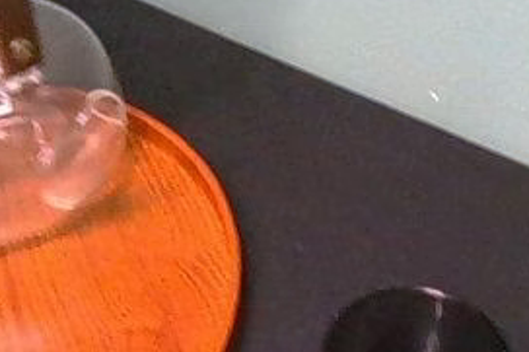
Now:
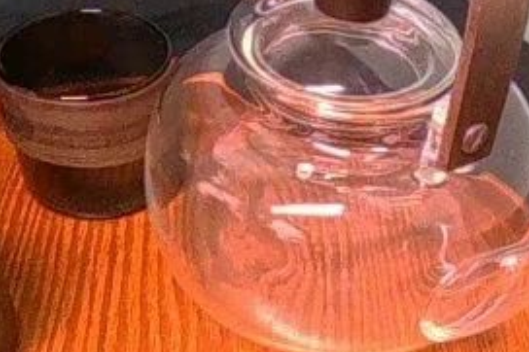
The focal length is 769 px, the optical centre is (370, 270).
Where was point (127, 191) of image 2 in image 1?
out of view
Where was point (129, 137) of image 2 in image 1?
out of view
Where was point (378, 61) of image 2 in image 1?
out of view
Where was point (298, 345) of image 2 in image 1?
out of view
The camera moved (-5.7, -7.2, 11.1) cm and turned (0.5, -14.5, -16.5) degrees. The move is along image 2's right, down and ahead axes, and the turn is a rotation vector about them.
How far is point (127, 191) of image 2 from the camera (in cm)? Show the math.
Match in image 1: out of view, so can't triangulate
Estimated depth ≈ 30.9 cm
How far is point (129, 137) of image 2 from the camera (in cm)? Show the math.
Match in image 1: out of view, so can't triangulate
Estimated depth ≈ 28.9 cm
